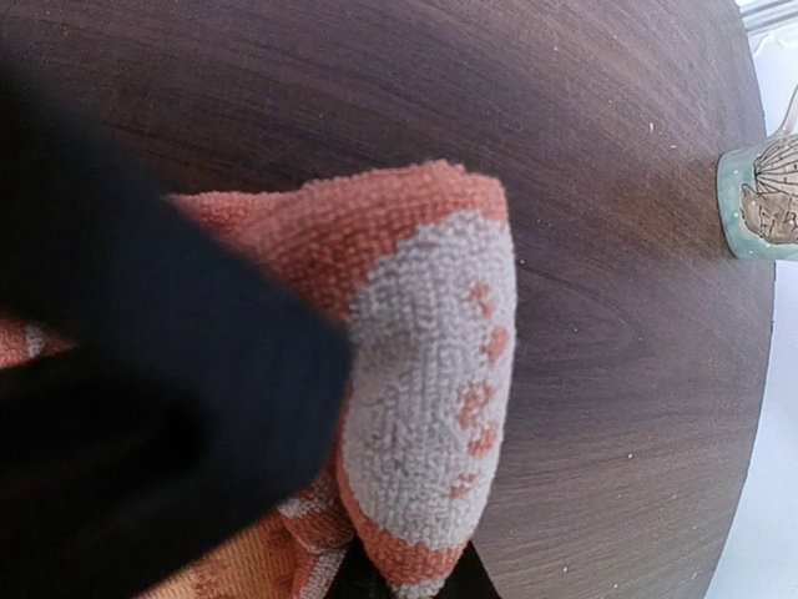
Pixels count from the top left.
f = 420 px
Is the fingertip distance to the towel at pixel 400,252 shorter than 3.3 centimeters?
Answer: No
